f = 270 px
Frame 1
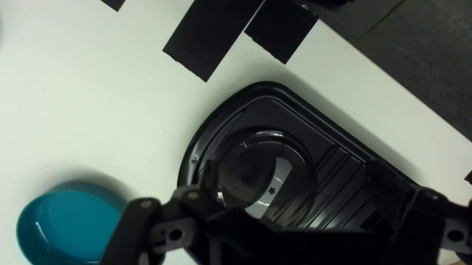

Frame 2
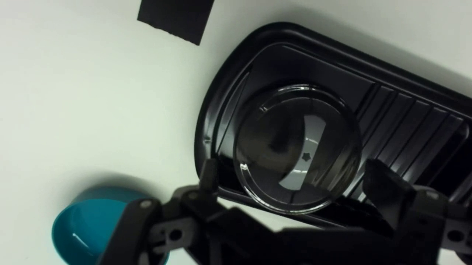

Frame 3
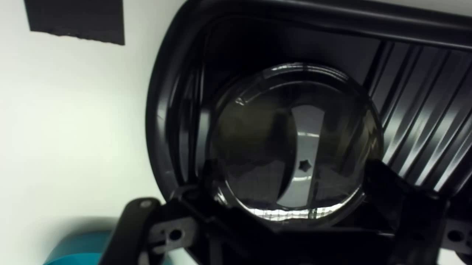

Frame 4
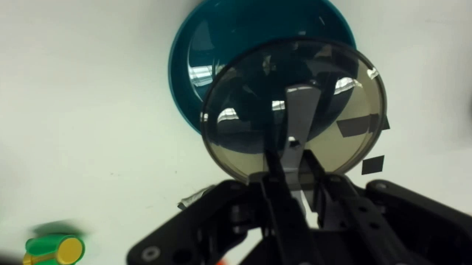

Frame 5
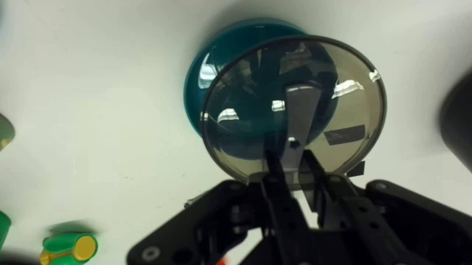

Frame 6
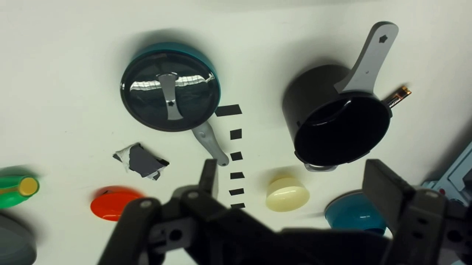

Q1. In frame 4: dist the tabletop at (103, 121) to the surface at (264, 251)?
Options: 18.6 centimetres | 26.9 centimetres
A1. 18.6 centimetres

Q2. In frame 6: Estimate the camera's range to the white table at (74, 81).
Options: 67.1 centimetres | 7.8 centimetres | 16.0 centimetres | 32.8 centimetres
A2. 32.8 centimetres

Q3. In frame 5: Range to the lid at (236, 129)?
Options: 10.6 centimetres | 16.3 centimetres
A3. 16.3 centimetres

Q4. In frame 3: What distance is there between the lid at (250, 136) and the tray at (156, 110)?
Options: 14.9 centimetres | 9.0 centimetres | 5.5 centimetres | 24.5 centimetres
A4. 5.5 centimetres

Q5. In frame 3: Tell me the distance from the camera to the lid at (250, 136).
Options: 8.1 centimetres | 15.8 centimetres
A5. 15.8 centimetres

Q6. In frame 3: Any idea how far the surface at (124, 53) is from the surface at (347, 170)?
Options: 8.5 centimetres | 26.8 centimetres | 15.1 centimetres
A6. 15.1 centimetres

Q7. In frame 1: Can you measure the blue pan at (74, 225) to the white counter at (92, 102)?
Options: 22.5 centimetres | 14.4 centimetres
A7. 14.4 centimetres

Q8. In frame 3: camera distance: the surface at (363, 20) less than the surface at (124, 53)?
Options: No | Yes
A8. Yes

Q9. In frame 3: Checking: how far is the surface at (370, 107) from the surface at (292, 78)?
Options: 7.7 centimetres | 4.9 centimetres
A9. 4.9 centimetres

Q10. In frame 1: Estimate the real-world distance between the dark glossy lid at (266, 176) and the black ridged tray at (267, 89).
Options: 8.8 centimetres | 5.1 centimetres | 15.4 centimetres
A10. 8.8 centimetres

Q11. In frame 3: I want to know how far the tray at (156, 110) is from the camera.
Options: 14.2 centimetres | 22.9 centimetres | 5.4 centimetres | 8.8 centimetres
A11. 14.2 centimetres

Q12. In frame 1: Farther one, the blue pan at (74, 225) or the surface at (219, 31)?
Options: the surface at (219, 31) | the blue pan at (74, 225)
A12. the blue pan at (74, 225)

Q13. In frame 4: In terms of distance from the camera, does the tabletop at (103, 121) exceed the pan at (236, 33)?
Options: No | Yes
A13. Yes

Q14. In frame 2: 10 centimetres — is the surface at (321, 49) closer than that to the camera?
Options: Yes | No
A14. No

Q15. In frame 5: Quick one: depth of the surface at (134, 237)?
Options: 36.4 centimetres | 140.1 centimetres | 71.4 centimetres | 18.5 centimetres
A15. 36.4 centimetres

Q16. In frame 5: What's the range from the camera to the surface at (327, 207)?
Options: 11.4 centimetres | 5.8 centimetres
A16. 11.4 centimetres

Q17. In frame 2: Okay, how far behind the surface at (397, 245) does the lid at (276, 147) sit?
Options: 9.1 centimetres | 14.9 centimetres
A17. 14.9 centimetres

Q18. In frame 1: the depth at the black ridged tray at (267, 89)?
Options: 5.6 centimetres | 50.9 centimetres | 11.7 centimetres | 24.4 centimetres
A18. 24.4 centimetres

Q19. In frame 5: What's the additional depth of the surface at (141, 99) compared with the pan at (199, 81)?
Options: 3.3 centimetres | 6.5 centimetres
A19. 3.3 centimetres

